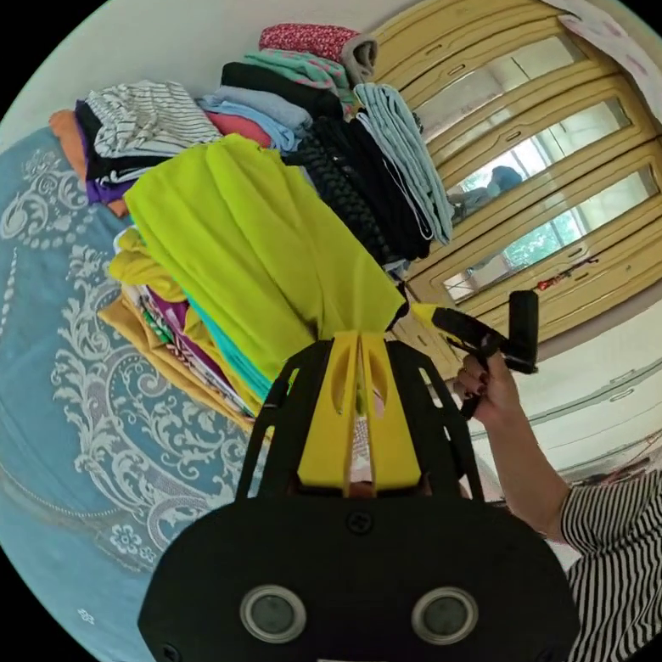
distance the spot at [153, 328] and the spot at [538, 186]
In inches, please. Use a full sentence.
As the crow flies, the spot at [153, 328] to the spot at [538, 186] is 51.5 in.
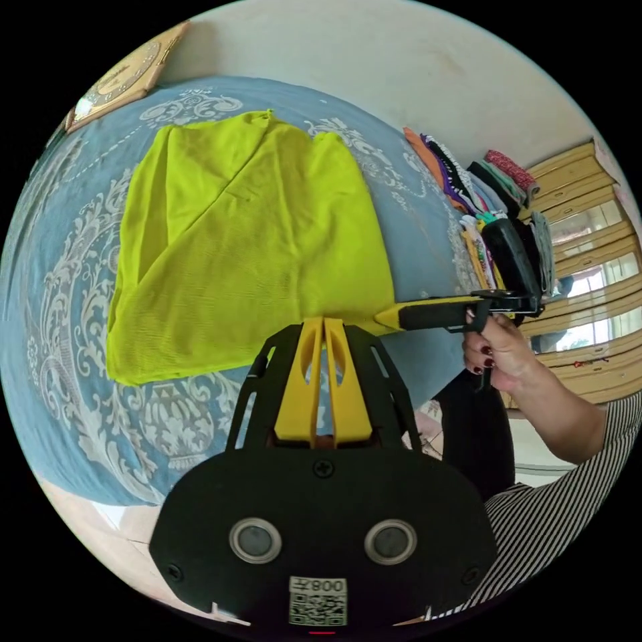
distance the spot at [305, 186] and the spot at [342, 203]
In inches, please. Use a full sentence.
As the crow flies, the spot at [305, 186] to the spot at [342, 203] is 2.3 in.
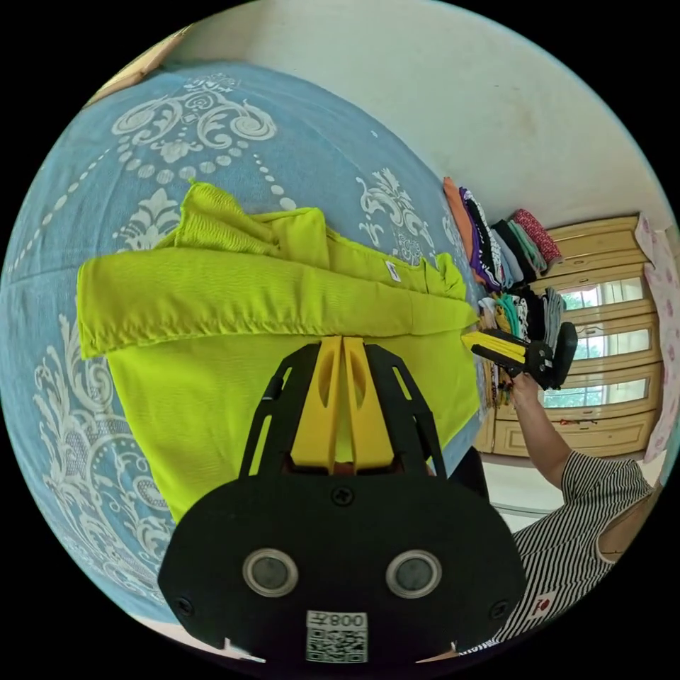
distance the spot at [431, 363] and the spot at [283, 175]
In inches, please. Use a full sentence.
As the crow flies, the spot at [431, 363] to the spot at [283, 175] is 14.6 in.
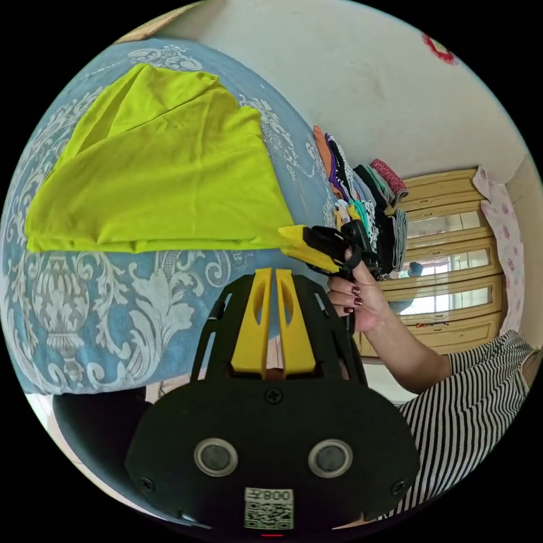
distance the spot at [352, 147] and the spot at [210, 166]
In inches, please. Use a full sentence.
As the crow flies, the spot at [352, 147] to the spot at [210, 166] is 53.6 in.
